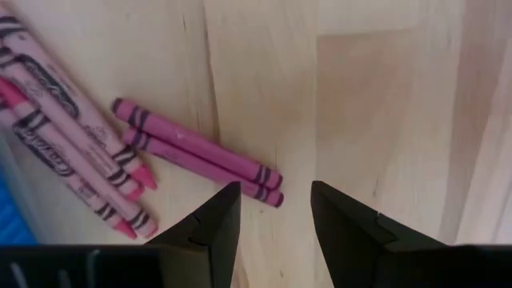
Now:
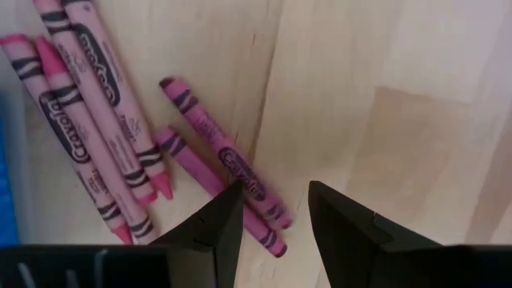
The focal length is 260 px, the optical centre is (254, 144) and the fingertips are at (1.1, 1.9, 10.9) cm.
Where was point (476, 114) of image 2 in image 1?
[425, 36]
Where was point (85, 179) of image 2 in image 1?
[75, 189]
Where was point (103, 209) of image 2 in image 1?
[99, 211]
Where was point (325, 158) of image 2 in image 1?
[287, 117]
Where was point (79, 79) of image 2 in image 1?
[39, 103]
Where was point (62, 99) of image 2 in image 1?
[31, 125]
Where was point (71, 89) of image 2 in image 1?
[36, 113]
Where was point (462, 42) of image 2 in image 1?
out of view
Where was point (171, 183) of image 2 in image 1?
[152, 174]
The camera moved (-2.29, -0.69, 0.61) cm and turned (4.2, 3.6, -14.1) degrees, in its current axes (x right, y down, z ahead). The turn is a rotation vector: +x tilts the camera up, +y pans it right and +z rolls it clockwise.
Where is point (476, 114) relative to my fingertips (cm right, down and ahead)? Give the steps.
Same point in image 1: (425, 36)
Lens distortion: small
Without the rotation = (425, 36) rotated by (-4.2, -3.6, 14.1) degrees = (417, 101)
Parallax in x = 417 - 476 = -59 px
Pixels from centre = 417 - 254 = 163 px
Depth = (focal length · move right - pixels from centre · move ahead) / parallax = (260 · (-2.29) - 163 · 0.61) / (-59) = (-595.4 - 99.43) / (-59) = -694.83 / (-59) = 11.8 cm
Right of the camera = (x - centre x) · depth / focal length = (476 - 254) · 11.8 / 260 = 10.1 cm
Down from the camera = (y - centre y) · depth / focal length = (114 - 144) · 11.8 / 260 = -1.4 cm
From the fingertips = (right, down, depth) - fingertips = (10.1, -1.4, 11.8) - (1.1, 1.9, 10.9) = (9.0, -3.3, 0.9) cm
Between the fingers? no
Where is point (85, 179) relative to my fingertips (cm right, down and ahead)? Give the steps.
Same point in image 1: (75, 189)
Lens distortion: small
Without the rotation = (75, 189) rotated by (-4.2, -3.6, 14.1) degrees = (40, 161)
Parallax in x = 40 - 85 = -45 px
Pixels from centre = 40 - 254 = -214 px
Depth = (focal length · move right - pixels from centre · move ahead) / parallax = (260 · (-2.29) - (-214) · 0.61) / (-45) = (-595.4 - (-130.54)) / (-45) = -464.86 / (-45) = 10.3 cm
Right of the camera = (x - centre x) · depth / focal length = (85 - 254) · 10.3 / 260 = -6.7 cm
Down from the camera = (y - centre y) · depth / focal length = (179 - 144) · 10.3 / 260 = 1.4 cm
From the fingertips = (right, down, depth) - fingertips = (-6.7, 1.4, 10.3) - (1.1, 1.9, 10.9) = (-7.8, -0.5, -0.6) cm
Between the fingers? no
